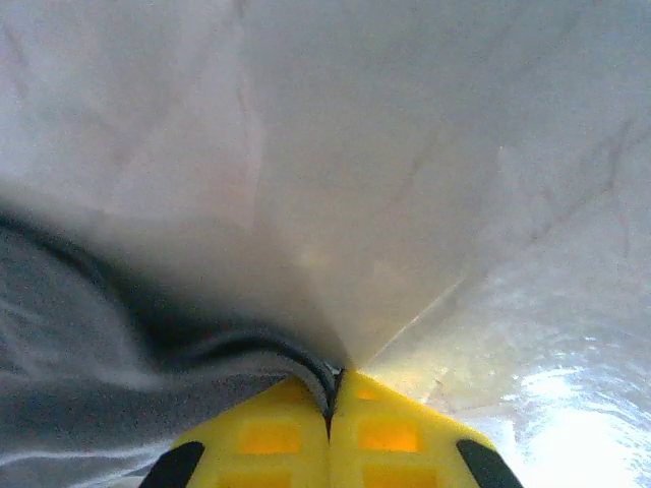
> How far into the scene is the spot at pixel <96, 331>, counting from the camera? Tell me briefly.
Depth: 8 centimetres.
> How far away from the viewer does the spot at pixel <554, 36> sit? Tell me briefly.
3 centimetres.
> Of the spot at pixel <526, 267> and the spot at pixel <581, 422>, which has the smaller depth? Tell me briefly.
Pretty sure it's the spot at pixel <526, 267>.
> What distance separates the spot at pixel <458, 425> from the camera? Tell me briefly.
It's roughly 7 centimetres from the lens.
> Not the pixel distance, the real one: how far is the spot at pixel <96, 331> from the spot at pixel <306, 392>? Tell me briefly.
About 4 centimetres.
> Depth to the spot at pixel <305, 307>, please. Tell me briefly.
Close to 7 centimetres.
